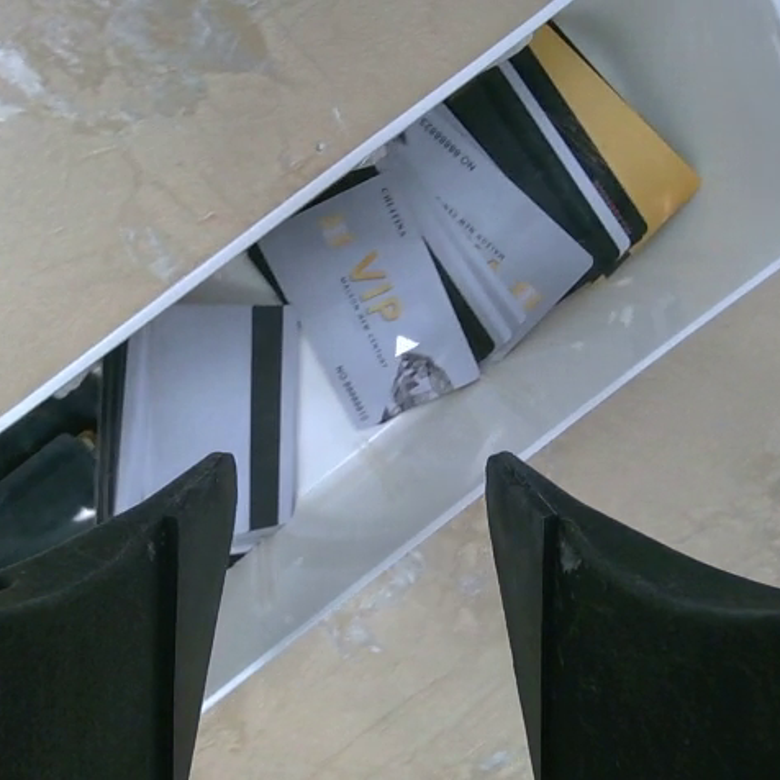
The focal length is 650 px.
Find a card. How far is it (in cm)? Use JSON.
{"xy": [349, 259], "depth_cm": 23.3}
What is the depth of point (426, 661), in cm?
29.6
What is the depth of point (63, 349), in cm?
23.0
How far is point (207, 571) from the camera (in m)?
0.120
